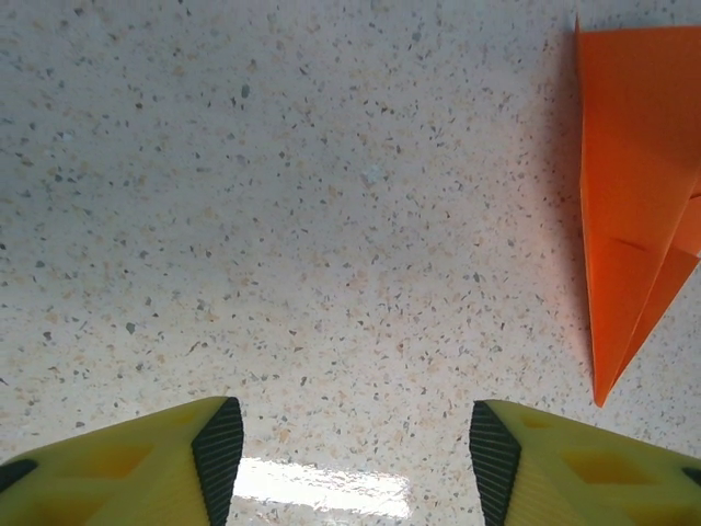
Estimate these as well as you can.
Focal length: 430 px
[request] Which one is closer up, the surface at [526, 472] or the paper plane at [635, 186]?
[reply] The surface at [526, 472]
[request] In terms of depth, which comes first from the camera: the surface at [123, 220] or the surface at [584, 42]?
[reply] The surface at [123, 220]
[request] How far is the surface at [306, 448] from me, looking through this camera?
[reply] 187 mm
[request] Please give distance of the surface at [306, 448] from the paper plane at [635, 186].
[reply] 205 mm
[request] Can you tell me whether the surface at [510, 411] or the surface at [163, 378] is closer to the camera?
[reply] The surface at [510, 411]
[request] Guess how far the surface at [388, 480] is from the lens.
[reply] 200 mm
